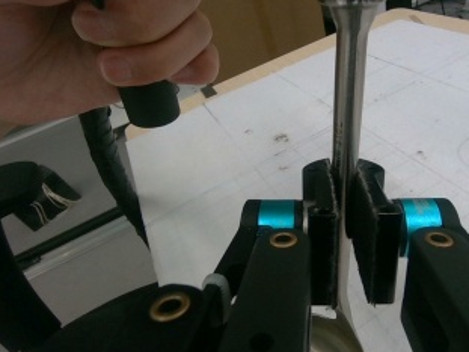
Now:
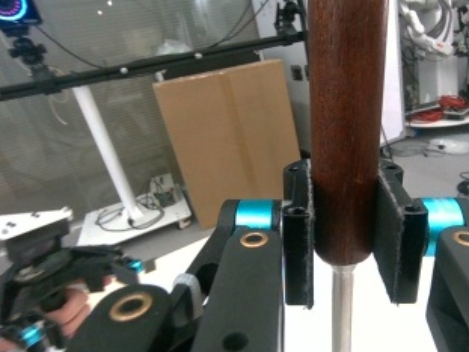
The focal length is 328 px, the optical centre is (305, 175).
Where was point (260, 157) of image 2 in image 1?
[278, 20]
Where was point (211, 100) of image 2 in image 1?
out of view
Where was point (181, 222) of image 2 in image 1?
hidden
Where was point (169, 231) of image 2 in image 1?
hidden
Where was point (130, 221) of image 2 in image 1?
hidden
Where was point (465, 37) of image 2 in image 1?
out of view
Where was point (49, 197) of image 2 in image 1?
hidden
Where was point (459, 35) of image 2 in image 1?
out of view
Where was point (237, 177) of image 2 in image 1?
[254, 44]
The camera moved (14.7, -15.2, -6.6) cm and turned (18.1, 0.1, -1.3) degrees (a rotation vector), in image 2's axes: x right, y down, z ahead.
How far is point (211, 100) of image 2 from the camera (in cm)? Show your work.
Match in image 1: out of view, so can't triangulate
Depth: about 189.8 cm
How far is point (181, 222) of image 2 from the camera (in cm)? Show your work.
Match in image 1: hidden, so can't triangulate
Depth: about 206.6 cm
